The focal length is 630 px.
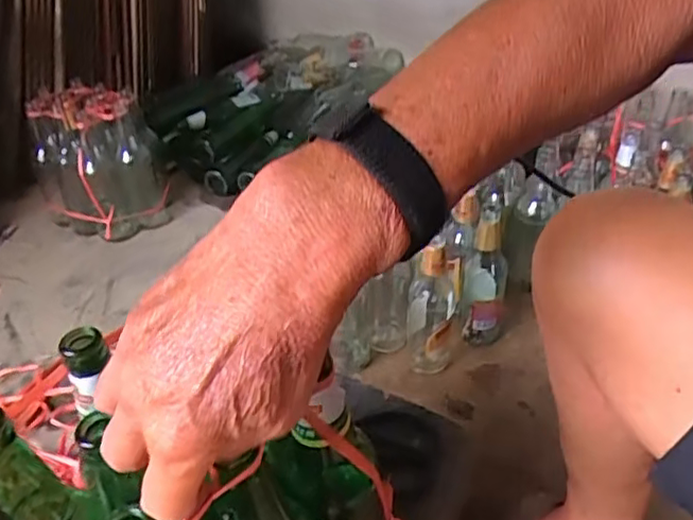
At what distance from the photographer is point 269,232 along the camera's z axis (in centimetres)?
24.7

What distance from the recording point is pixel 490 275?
98.8 centimetres

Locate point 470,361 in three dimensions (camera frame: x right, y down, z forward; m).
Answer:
(0.204, 0.167, 1.035)

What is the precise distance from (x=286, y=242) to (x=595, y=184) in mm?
1022

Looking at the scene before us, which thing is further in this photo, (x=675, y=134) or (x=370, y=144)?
(x=675, y=134)

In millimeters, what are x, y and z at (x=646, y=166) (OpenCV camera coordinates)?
(490, -153, 1026)

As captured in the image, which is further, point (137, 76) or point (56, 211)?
point (137, 76)

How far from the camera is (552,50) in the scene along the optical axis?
0.26m

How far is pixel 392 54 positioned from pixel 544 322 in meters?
1.27

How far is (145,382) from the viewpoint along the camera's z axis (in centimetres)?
25.7

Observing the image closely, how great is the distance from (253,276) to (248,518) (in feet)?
0.59

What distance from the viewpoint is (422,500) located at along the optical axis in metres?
0.57

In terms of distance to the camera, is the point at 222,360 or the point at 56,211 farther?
the point at 56,211

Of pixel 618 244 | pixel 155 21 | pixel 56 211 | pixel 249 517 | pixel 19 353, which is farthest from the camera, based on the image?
pixel 155 21

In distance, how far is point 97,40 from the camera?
1.45 metres

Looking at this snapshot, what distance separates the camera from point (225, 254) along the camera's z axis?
9.95 inches

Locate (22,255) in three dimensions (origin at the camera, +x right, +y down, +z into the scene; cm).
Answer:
(-66.1, -1.0, 128.6)

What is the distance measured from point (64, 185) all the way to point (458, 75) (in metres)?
1.19

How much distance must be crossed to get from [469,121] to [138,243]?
112.6 centimetres

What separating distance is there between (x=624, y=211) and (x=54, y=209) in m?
1.19

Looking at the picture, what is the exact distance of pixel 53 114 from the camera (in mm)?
1183

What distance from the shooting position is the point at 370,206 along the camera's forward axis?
24.6cm

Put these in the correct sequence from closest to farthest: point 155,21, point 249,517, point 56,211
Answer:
point 249,517, point 56,211, point 155,21
